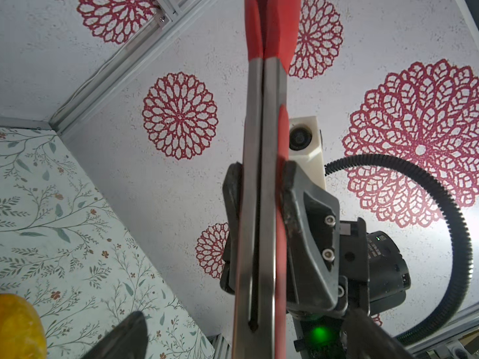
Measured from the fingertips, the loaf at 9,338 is 0.355 metres away.
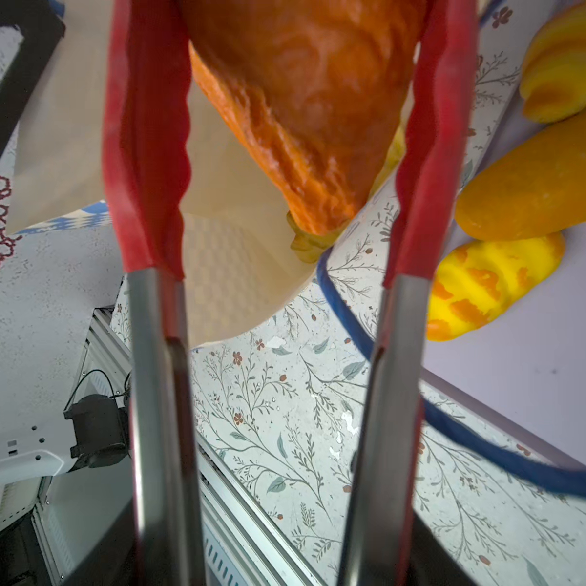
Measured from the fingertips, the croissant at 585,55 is 0.315 metres away.
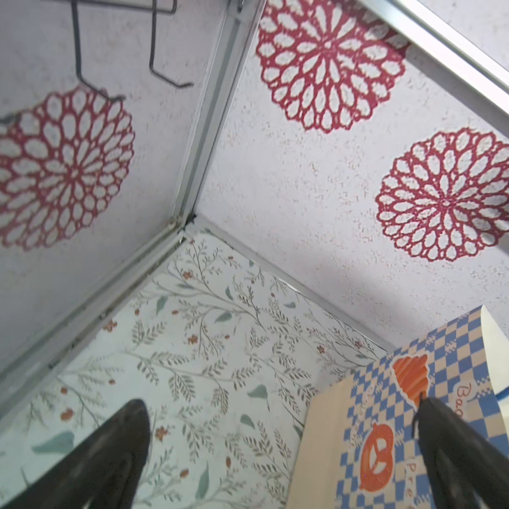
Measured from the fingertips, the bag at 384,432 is 0.227 metres away.
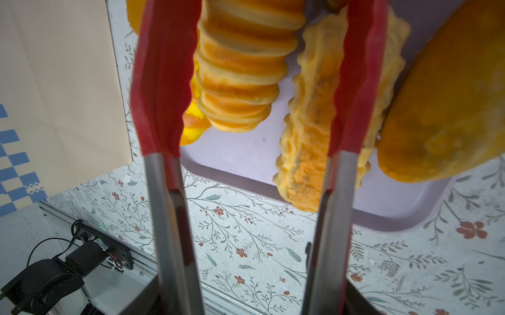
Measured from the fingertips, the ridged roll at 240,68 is 0.102 metres away.
